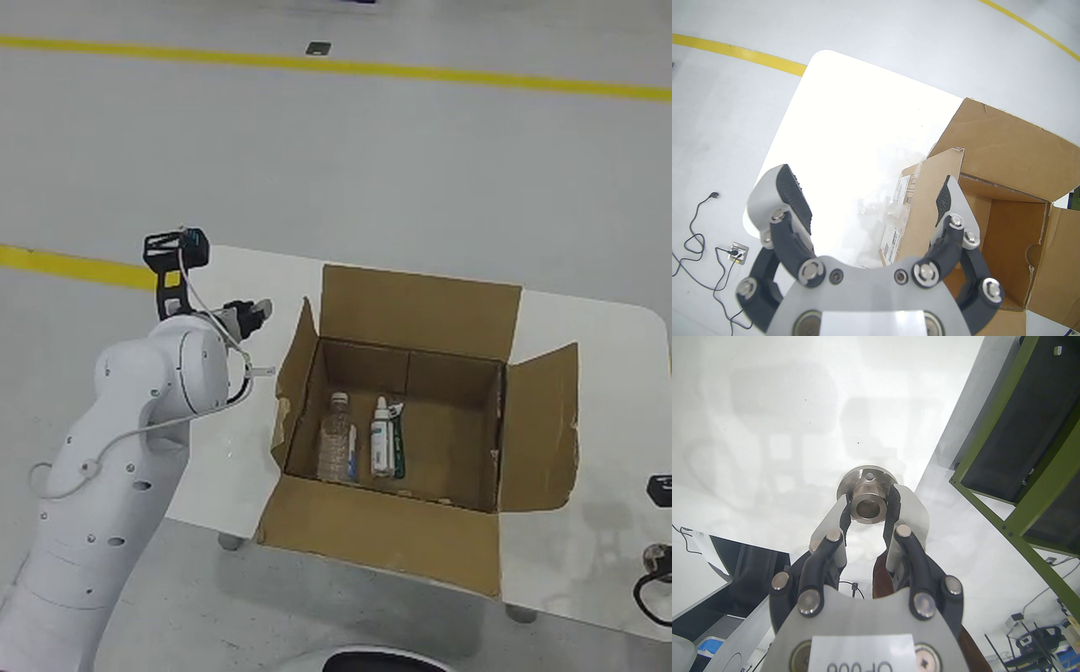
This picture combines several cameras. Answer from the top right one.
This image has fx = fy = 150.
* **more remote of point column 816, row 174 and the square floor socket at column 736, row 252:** square floor socket at column 736, row 252
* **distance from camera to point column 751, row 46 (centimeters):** 113.5
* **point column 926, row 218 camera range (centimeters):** 19.5
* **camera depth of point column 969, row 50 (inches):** 51.7
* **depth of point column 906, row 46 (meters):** 1.240
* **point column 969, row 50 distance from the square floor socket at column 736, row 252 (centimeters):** 246.4
